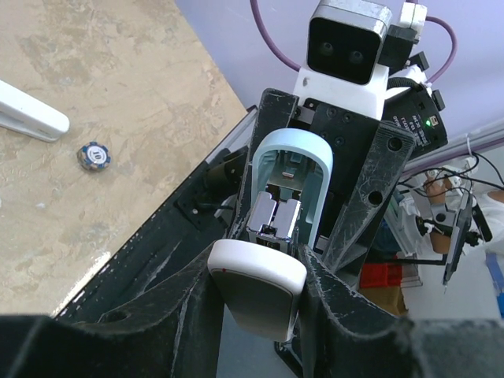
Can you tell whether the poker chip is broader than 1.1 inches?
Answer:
Yes
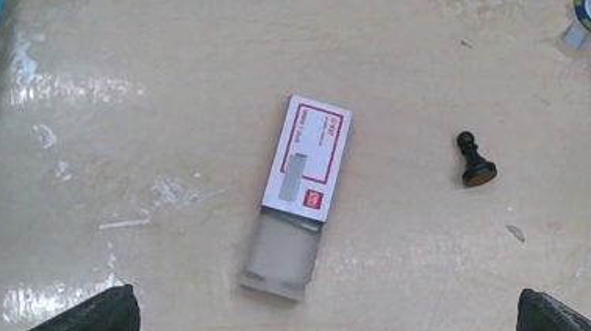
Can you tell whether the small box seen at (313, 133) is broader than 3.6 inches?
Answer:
No
